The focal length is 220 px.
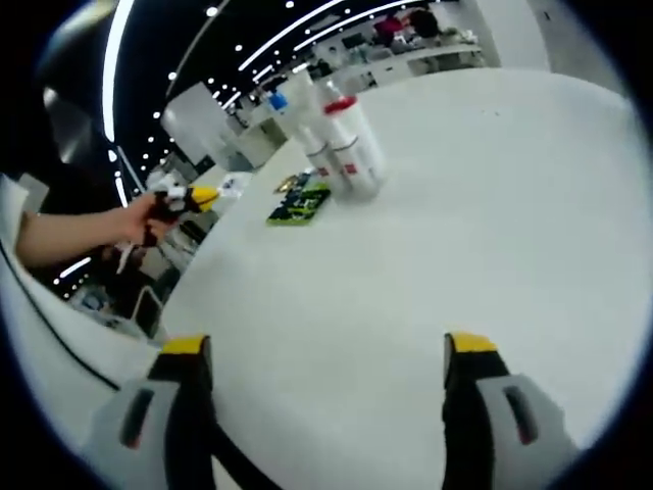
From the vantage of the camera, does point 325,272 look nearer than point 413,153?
Yes

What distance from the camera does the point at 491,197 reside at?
0.177 metres

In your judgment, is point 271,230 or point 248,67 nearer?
point 271,230

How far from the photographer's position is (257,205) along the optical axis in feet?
1.548

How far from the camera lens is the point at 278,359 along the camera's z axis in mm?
189

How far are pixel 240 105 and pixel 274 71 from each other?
53.34 inches

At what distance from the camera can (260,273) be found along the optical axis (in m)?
0.296

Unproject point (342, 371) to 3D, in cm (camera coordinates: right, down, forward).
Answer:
(1.2, 10.7, 15.3)

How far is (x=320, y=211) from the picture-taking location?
0.316m

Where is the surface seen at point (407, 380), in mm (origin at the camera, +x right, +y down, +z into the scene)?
(58, 101, 124)

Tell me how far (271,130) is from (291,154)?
10.769ft

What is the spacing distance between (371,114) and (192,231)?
2.651ft

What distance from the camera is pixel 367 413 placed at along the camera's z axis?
119 millimetres

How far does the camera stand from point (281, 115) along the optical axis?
98.72 inches

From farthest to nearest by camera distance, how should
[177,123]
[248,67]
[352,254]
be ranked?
[248,67]
[177,123]
[352,254]

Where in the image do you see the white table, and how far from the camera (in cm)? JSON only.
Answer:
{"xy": [429, 265], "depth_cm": 17.6}

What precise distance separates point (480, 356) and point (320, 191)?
32.2 centimetres

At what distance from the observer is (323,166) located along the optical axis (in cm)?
27.3
